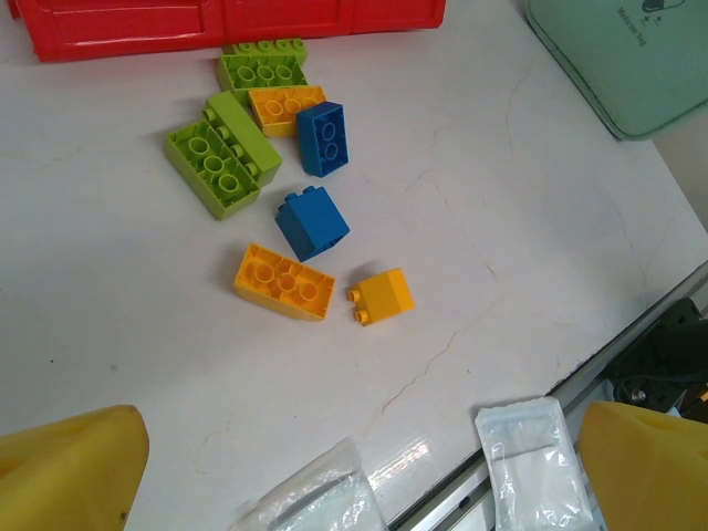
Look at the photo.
<question>Which side of the yellow brick at pixel x=382, y=295, right or left from the camera's view, is nearer to the lime green brick at pixel x=225, y=113 for a hand to reach in?</question>
<answer>left</answer>
<question>Viewing this photo on a small screen that starts at the top and scrolls down, which of the yellow brick at pixel x=382, y=295 or the lime green brick at pixel x=225, y=113 comes into view first?</question>
<answer>the lime green brick</answer>
<question>Would the lime green brick at pixel x=225, y=113 have a bigger row number than the yellow brick at pixel x=382, y=295 in an image array where row 0 is the top?</question>
<answer>no</answer>
<question>If the lime green brick at pixel x=225, y=113 is pushed straight away from the yellow brick at pixel x=382, y=295, which way does the lime green brick at pixel x=225, y=113 slide in the image, left or right?</question>
<answer>left</answer>
